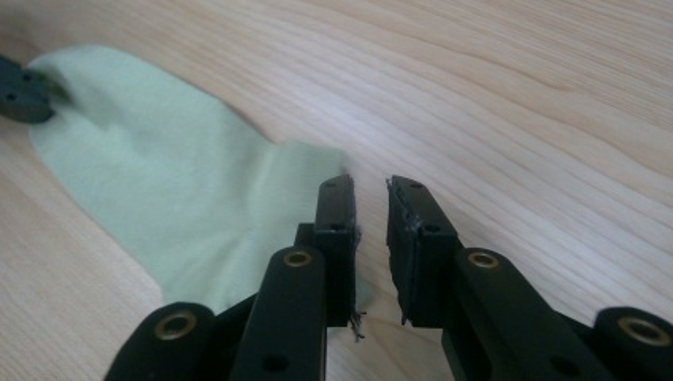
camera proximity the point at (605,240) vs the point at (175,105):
point at (605,240)
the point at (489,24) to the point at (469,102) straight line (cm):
4.6
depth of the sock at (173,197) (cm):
15.3
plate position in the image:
No plate in this image
